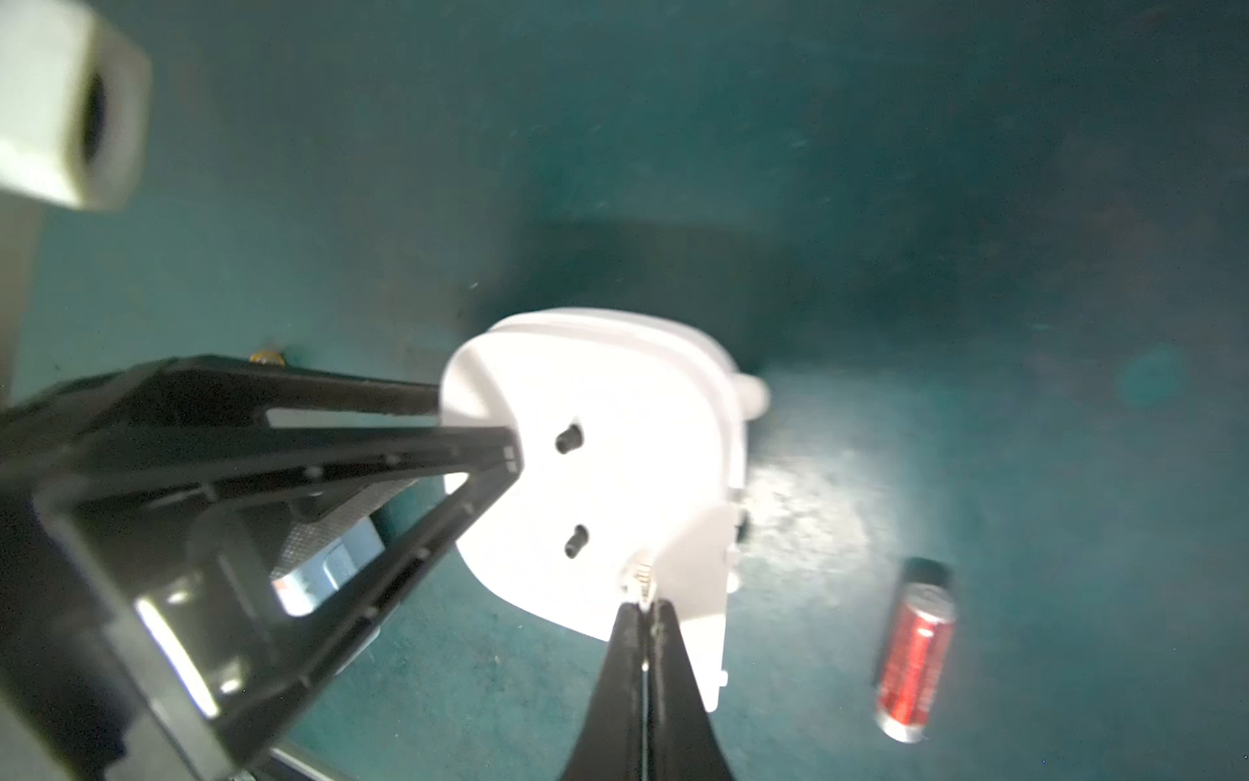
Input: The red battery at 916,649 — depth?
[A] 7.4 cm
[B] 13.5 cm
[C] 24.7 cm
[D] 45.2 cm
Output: B
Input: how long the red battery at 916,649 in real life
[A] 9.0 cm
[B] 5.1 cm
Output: B
